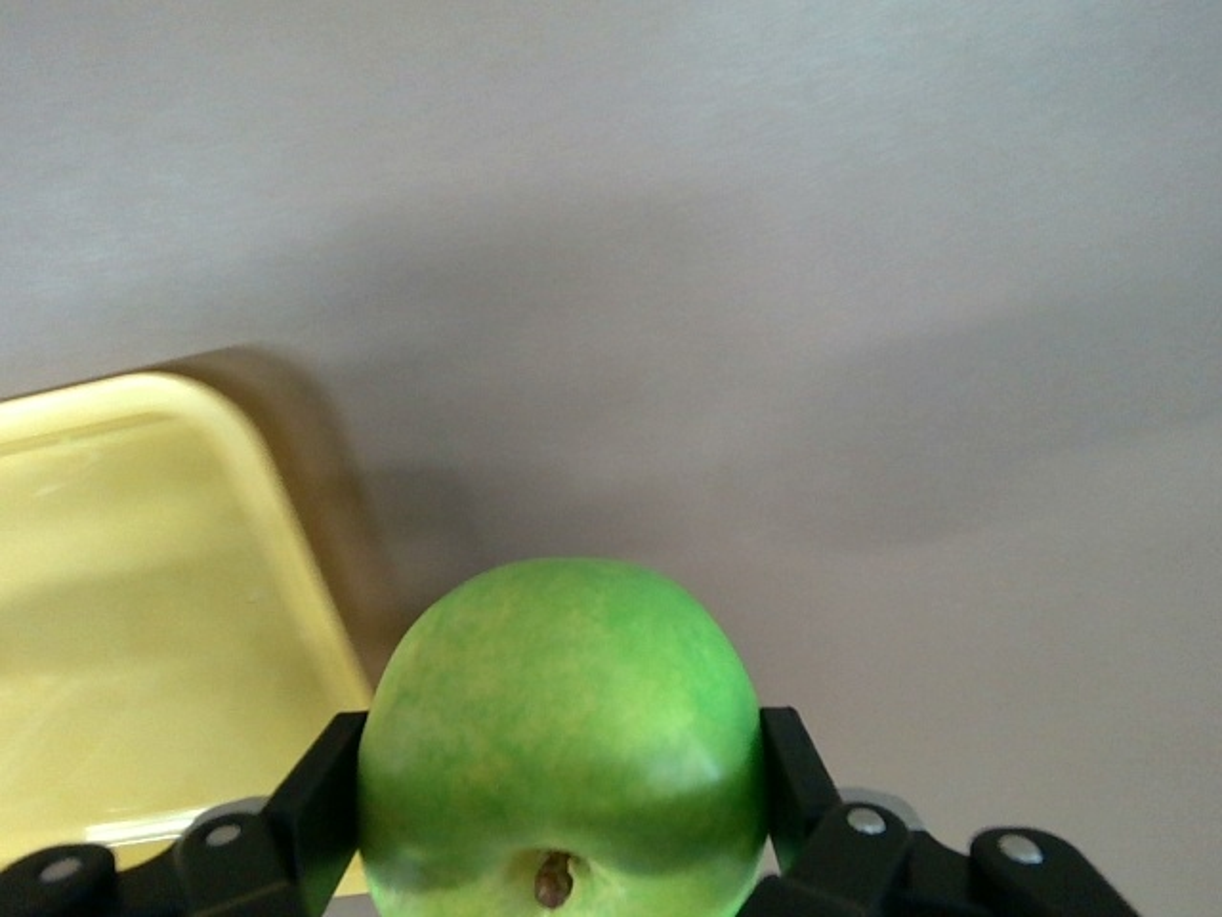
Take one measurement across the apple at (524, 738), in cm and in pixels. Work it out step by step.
Actual span ≈ 7.4 cm
Edge pixels: (363, 738), (760, 738)
Span in pixels = 760 - 363 = 397 px
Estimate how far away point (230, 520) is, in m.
0.307
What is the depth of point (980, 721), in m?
0.339
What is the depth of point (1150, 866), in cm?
37.1
